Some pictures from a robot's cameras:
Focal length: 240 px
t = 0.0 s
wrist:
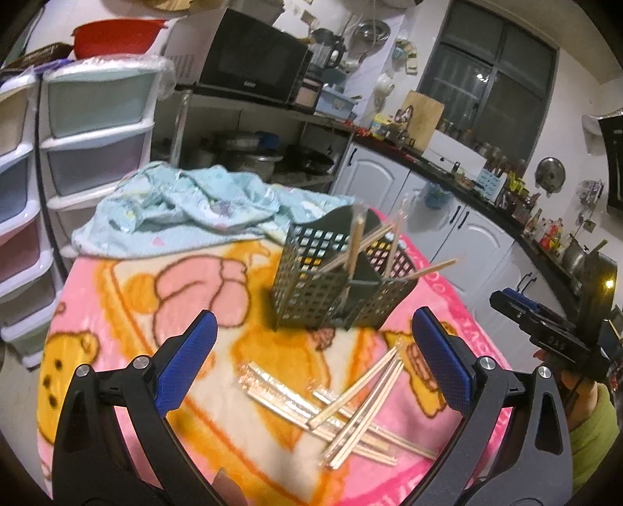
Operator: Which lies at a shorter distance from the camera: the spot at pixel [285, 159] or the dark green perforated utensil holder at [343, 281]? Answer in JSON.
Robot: {"estimate": "dark green perforated utensil holder at [343, 281]"}
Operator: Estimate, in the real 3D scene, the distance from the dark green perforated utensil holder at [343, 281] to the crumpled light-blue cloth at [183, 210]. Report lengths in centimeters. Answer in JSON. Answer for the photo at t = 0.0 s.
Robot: {"estimate_cm": 29.9}
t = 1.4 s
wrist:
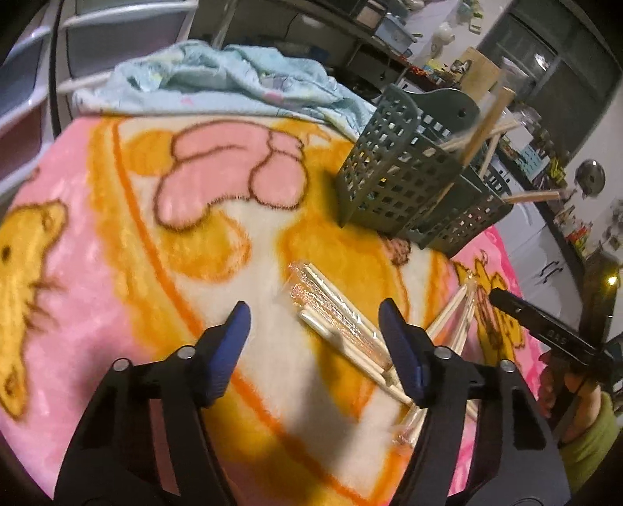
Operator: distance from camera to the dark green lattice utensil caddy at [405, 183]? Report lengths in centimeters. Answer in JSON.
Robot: {"estimate_cm": 18.0}
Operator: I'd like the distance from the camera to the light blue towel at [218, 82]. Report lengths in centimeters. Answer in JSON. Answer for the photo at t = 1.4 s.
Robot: {"estimate_cm": 25.0}
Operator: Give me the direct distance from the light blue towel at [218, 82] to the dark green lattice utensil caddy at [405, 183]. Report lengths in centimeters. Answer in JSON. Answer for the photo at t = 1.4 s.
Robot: {"estimate_cm": 27.4}
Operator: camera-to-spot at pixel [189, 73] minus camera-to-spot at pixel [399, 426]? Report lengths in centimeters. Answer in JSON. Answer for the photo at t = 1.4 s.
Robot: {"estimate_cm": 9.2}
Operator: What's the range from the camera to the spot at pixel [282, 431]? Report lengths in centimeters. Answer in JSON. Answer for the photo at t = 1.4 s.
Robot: {"estimate_cm": 10.1}
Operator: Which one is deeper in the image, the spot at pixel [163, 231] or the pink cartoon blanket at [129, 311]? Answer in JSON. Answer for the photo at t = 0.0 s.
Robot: {"estimate": "spot at pixel [163, 231]"}
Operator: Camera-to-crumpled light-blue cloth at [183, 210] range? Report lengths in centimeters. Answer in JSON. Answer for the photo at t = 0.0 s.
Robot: {"estimate_cm": 37.7}
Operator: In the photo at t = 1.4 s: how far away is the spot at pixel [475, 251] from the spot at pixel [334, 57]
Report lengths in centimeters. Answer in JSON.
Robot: {"estimate_cm": 140.5}
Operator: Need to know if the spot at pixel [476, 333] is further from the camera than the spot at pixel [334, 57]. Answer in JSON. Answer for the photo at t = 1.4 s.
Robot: {"estimate": false}
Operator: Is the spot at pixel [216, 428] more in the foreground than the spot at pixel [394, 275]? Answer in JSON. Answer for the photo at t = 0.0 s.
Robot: {"estimate": true}
